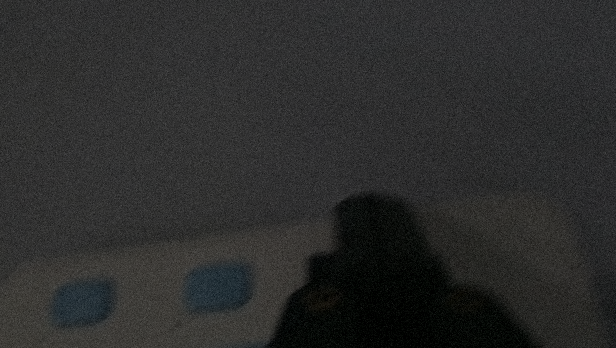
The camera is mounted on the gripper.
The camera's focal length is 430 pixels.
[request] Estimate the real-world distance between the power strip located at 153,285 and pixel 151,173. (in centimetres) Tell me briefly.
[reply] 6.2 centimetres or so.
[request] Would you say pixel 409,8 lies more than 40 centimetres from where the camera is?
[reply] no
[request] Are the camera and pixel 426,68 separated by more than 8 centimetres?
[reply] yes
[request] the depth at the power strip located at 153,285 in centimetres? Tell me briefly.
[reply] 11.9 centimetres or so.
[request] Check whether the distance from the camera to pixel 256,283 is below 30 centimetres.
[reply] yes
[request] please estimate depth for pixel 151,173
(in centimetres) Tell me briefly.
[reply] Pixel 151,173 sits about 17.0 centimetres away.
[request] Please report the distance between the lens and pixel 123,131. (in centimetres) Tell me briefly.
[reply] Close to 18.2 centimetres.
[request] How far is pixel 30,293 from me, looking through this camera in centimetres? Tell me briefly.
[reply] The depth is 12.9 centimetres.
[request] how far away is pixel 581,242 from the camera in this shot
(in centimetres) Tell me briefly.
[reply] It's about 12.0 centimetres away.
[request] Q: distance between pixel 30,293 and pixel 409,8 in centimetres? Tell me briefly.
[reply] Approximately 16.2 centimetres.
